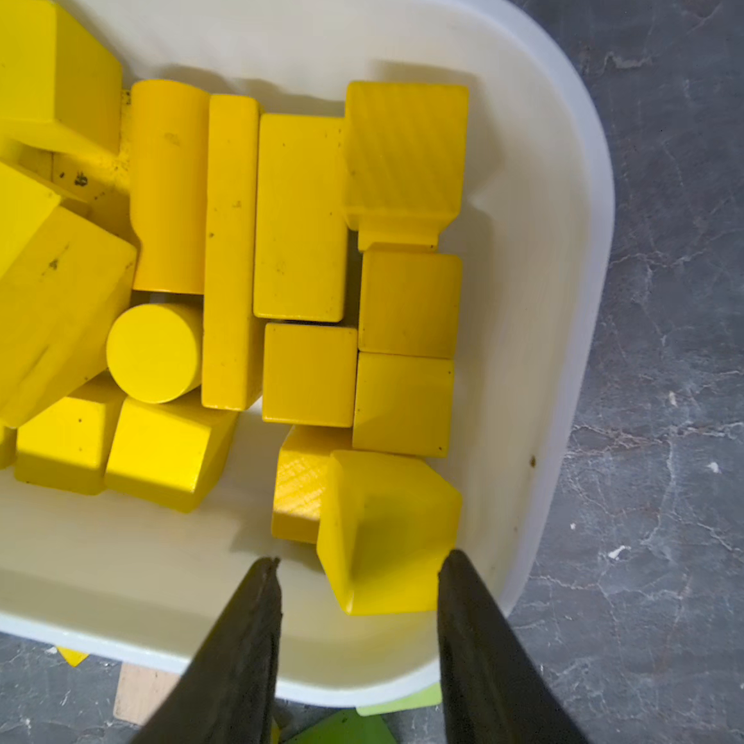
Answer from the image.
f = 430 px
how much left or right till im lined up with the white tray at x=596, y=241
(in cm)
Right by 5.3cm.
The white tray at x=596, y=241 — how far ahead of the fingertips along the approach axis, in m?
0.034m.
